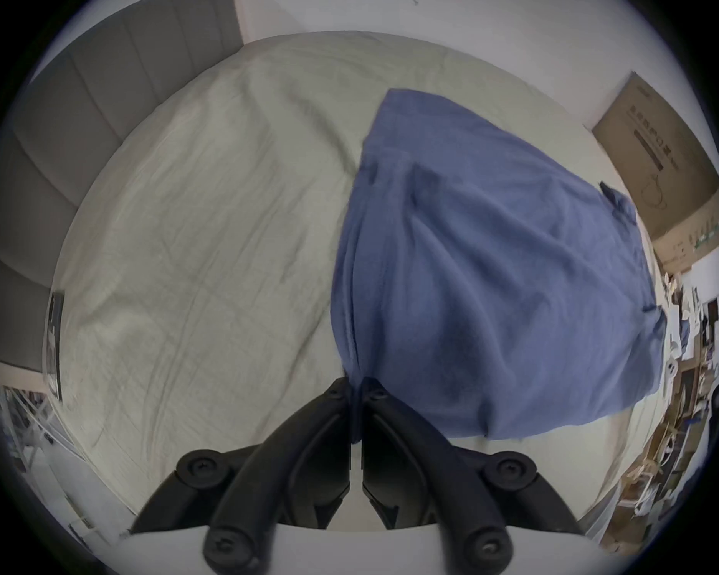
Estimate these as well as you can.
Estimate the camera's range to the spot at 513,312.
136 mm
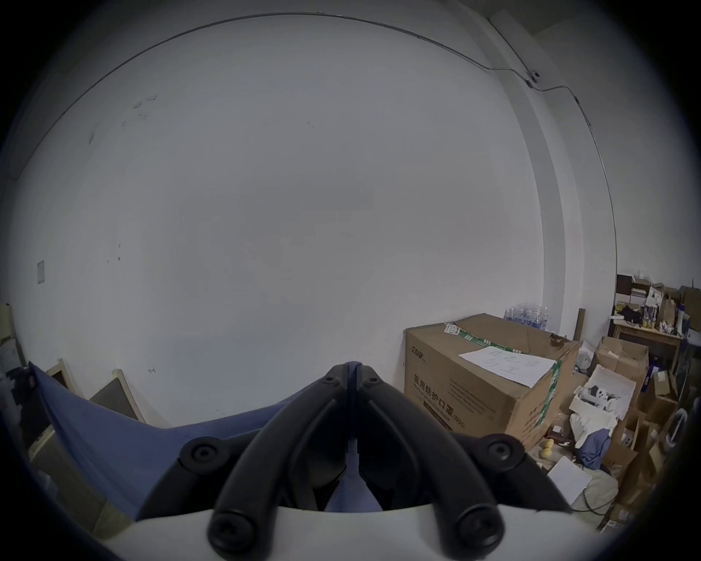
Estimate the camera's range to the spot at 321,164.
768 mm
